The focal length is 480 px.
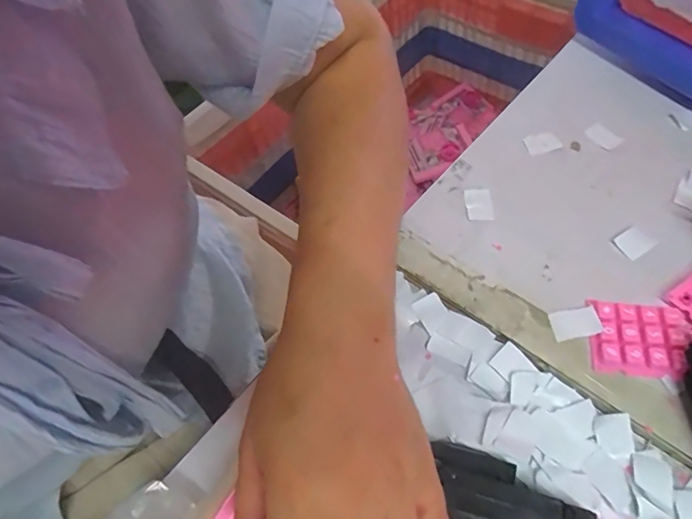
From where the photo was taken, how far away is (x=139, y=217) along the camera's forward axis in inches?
9.92

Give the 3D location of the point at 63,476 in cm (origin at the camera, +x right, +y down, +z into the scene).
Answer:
(-17.2, 13.3, 31.1)

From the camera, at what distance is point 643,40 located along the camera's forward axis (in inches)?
15.71

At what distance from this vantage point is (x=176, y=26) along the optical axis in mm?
247

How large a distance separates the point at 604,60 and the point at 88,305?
47.5 cm

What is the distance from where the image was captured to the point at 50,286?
0.205 m

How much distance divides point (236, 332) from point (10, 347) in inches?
7.17

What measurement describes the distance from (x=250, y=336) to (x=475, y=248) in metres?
0.191

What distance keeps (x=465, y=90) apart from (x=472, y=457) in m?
1.208

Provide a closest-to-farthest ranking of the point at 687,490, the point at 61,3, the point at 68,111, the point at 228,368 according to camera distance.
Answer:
the point at 61,3 → the point at 68,111 → the point at 687,490 → the point at 228,368

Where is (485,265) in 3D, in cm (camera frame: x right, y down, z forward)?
(10.0, 0.4, 33.7)

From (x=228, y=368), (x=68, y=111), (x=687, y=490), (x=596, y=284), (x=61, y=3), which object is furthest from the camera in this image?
(x=228, y=368)

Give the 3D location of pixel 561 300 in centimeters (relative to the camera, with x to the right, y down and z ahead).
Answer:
(14.6, 2.8, 31.4)

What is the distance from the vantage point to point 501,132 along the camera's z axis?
39.8 centimetres

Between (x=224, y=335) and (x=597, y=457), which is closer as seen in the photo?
(x=597, y=457)

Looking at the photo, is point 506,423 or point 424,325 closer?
point 506,423

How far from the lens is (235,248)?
0.429 meters

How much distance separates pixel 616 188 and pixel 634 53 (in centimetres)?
14.3

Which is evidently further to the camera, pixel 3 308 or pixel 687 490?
pixel 687 490

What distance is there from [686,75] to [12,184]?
46.6 centimetres

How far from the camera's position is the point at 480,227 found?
35.3 centimetres

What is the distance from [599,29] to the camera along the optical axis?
42.6 centimetres

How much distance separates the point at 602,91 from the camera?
0.429 meters
